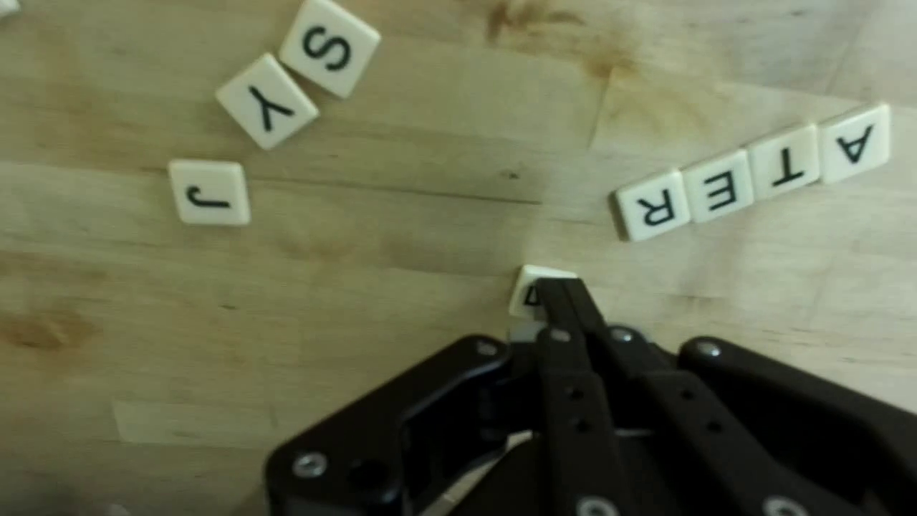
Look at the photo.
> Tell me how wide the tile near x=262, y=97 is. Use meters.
A gripper closing on the tile near x=262, y=97 needs an opening of about 0.019 m.
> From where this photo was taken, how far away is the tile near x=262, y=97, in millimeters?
The depth of the tile near x=262, y=97 is 135 mm.
